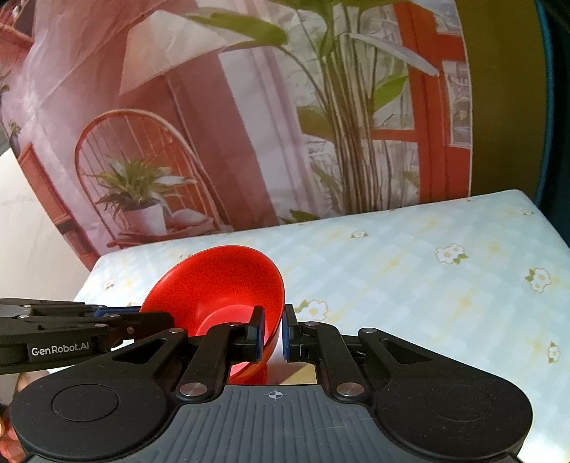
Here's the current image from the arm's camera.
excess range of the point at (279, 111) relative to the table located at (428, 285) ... 0.122m
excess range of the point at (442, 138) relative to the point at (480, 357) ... 0.163m
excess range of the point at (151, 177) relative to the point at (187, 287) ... 0.338m
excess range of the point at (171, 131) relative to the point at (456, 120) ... 0.135m
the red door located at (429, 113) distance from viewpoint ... 0.332m
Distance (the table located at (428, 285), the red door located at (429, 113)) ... 0.273m
